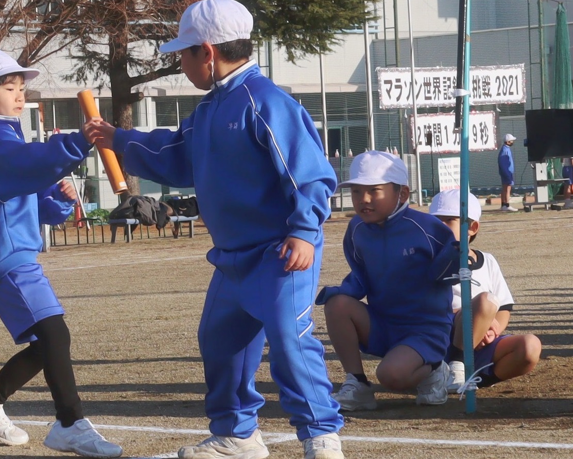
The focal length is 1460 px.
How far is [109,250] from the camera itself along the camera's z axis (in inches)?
918

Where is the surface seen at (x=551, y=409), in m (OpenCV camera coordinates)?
(1.21, 0.83, 6.68)

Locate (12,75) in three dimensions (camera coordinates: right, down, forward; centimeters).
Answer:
(-116, -66, 624)

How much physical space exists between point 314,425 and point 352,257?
5.88 feet

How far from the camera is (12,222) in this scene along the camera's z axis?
6128mm

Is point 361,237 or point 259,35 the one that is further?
point 259,35

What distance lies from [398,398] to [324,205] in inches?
89.1

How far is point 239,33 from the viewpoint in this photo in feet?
18.0

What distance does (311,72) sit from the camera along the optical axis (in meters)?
45.0

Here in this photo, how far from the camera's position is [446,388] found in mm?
6977

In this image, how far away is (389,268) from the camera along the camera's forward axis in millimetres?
6904

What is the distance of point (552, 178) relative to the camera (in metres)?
35.8

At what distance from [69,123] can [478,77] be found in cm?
1441

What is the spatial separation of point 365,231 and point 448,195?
27.9 inches

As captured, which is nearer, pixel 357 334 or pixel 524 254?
pixel 357 334

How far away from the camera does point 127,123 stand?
3112 cm

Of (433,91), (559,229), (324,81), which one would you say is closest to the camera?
(559,229)

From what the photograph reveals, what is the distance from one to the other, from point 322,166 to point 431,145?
77.8 feet

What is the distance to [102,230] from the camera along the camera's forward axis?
26.4m

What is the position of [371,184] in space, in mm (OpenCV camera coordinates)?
(390, -208, 6693)

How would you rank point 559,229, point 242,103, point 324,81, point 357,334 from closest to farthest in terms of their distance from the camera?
point 242,103 → point 357,334 → point 559,229 → point 324,81

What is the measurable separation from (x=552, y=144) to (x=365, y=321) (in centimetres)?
2307

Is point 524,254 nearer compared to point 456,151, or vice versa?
point 524,254
